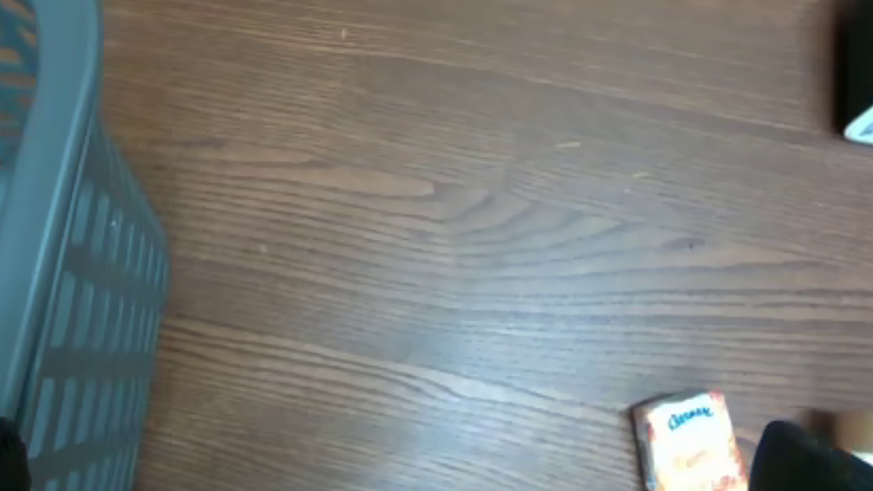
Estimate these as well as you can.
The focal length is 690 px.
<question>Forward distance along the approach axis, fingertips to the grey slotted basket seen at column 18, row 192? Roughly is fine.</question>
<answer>9 cm.</answer>
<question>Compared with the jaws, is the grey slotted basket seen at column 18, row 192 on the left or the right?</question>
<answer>Left.</answer>
